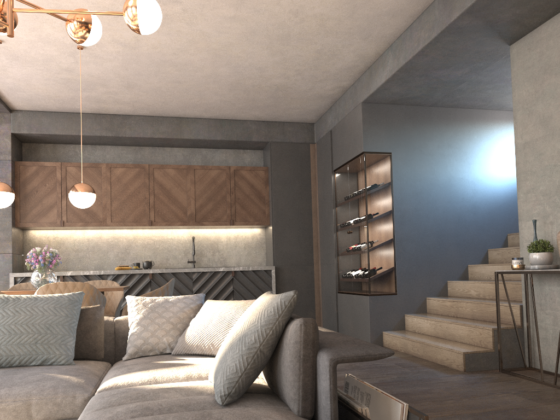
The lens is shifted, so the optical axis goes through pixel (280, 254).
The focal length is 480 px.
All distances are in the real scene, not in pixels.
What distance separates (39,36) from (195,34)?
4.61 feet

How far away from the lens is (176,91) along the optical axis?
577 centimetres

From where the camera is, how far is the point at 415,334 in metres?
5.05

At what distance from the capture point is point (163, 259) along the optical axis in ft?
23.1

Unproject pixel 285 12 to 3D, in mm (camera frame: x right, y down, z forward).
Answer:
(44, -2047, 4086)

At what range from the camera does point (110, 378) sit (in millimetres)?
2423

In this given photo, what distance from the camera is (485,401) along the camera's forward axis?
3070mm

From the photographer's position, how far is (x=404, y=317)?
548 centimetres

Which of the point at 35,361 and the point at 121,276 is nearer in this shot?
the point at 35,361

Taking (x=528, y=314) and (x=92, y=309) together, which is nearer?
(x=92, y=309)

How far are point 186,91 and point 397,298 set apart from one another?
137 inches

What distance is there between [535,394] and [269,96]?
4.44 meters

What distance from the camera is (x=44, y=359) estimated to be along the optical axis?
8.67 ft

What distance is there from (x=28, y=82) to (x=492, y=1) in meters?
4.74

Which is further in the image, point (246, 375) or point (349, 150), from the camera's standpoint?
point (349, 150)

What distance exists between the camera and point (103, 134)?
6.46 m

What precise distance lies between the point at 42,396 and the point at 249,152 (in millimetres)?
5680

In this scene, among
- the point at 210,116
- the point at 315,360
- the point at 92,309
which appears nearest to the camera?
the point at 315,360

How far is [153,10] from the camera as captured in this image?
2392mm

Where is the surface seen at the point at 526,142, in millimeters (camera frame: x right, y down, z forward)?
(2050, -928, 4010)

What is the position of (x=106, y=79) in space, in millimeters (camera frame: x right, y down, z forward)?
(-1921, -1939, 5361)

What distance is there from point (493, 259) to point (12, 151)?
616 cm

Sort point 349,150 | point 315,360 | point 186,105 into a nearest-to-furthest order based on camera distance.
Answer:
1. point 315,360
2. point 349,150
3. point 186,105
